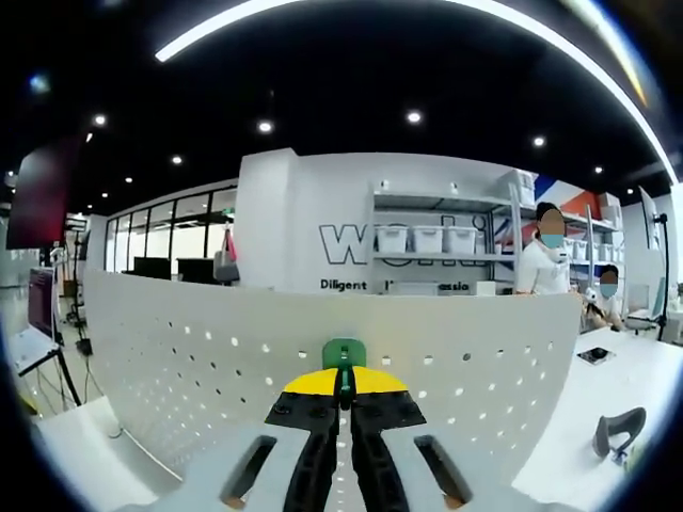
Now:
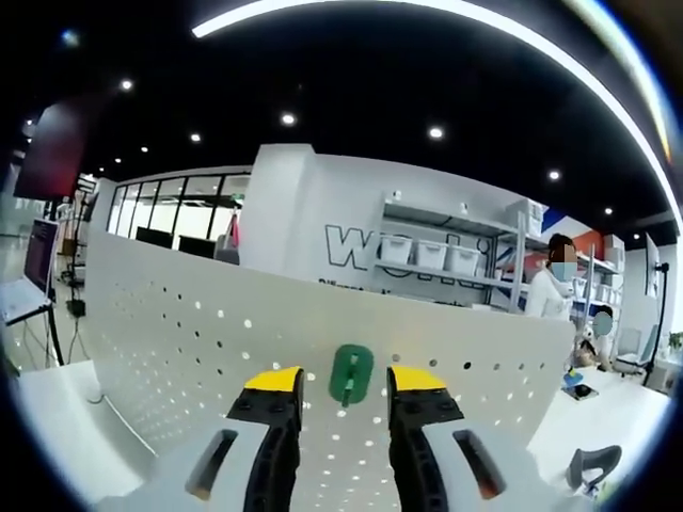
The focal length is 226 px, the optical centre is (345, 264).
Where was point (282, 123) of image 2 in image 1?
[259, 132]
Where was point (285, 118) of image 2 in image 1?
[262, 127]
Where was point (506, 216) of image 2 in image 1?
[497, 189]
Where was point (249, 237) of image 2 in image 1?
[245, 250]
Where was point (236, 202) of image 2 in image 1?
[227, 216]
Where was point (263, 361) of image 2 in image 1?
[256, 376]
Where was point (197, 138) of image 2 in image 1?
[179, 160]
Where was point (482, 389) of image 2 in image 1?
[488, 379]
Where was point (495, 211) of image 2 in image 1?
[486, 186]
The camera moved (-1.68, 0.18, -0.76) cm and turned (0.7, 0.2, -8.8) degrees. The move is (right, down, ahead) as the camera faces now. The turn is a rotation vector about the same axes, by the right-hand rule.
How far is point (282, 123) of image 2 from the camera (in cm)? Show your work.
In image 1: (259, 132)
Lens distortion: too large to triangulate
Estimated depth ≈ 257.3 cm
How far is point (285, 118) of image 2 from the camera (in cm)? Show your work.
In image 1: (262, 127)
Lens distortion: too large to triangulate
Estimated depth ≈ 202.2 cm
